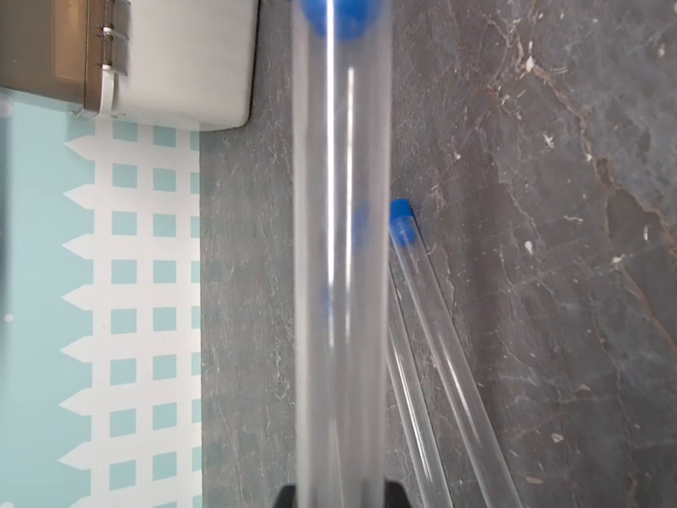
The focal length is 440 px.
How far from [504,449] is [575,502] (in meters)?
0.032

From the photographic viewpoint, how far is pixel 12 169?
0.521m

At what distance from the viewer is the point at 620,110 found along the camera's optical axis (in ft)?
0.499

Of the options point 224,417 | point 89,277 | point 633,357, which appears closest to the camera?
point 633,357

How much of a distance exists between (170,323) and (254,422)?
244mm

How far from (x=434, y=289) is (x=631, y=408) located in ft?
0.318

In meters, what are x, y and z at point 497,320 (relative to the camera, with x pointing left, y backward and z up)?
(-0.070, -0.192, -0.027)

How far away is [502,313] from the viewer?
190 millimetres

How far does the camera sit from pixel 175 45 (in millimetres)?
378

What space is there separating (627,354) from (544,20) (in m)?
0.125

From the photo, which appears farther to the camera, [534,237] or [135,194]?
[135,194]

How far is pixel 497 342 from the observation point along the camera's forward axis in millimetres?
191

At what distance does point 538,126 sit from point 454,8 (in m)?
0.079

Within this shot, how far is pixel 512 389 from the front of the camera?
0.185 m

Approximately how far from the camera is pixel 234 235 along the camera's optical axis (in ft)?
1.551

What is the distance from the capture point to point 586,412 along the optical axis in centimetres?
15.9

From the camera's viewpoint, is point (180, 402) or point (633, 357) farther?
point (180, 402)

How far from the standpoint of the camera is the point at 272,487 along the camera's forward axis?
1.249ft

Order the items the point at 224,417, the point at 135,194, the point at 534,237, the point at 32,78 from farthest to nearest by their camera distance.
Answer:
1. the point at 135,194
2. the point at 224,417
3. the point at 32,78
4. the point at 534,237

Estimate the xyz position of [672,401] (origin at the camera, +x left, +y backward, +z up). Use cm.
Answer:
(-10.6, -13.7, -4.4)

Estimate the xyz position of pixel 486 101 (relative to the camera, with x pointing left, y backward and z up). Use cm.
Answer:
(-6.7, -19.9, 6.5)

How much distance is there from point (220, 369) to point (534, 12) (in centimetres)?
44.3

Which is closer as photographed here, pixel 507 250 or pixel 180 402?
pixel 507 250
